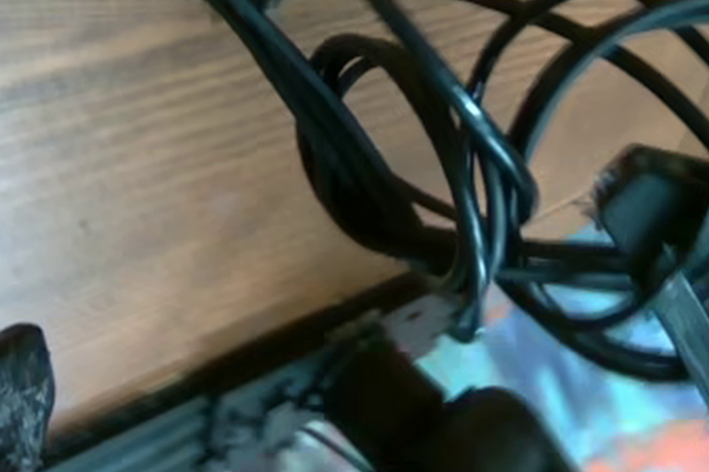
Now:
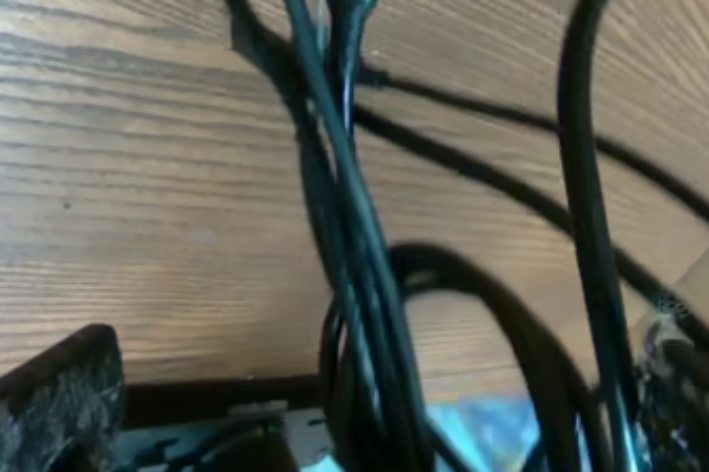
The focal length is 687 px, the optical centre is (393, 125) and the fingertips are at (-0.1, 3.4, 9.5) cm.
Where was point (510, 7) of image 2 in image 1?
out of view
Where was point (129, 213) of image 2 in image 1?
[145, 208]
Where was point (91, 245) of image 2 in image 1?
[126, 249]
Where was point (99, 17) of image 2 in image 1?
[16, 48]
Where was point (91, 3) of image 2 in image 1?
[0, 39]
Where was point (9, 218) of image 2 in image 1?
[38, 256]
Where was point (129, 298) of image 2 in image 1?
[186, 279]
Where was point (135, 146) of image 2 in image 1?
[116, 149]
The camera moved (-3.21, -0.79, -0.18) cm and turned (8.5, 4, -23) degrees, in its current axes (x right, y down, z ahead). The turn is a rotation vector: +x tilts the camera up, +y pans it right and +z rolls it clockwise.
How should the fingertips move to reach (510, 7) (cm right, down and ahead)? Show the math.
In image 1: out of view, so can't triangulate
Depth by eye: about 33.4 cm
Right of the camera = (x - centre x) * depth / focal length = (510 - 393) * 33.4 / 687 = 5.7 cm
Down from the camera = (y - centre y) * depth / focal length = (7 - 125) * 33.4 / 687 = -5.7 cm
Offset = (right, down, depth) - fingertips = (5.7, -5.7, 33.4) - (-0.1, 3.4, 9.5) = (5.8, -9.1, 23.9) cm
Between the fingers? no
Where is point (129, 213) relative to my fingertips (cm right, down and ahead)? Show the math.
In image 1: (145, 208)
Lens distortion: small
Corrected for the turn = (145, 208) rotated by (-8.5, -4, 23) degrees = (51, 195)
Parallax in x = 51 - 129 = -78 px
Pixels from centre = 51 - 393 = -342 px
Depth = (focal length * move right - pixels from centre * move ahead) / parallax = (687 * (-3.21) - (-342) * (-0.18)) / (-78) = (-2205.27 - 61.56) / (-78) = -2266.83 / (-78) = 29.1 cm
Right of the camera = (x - centre x) * depth / focal length = (129 - 393) * 29.1 / 687 = -11.2 cm
Down from the camera = (y - centre y) * depth / focal length = (213 - 125) * 29.1 / 687 = 3.7 cm
Offset = (right, down, depth) - fingertips = (-11.2, 3.7, 29.1) - (-0.1, 3.4, 9.5) = (-11.1, 0.3, 19.6) cm
Between the fingers? no
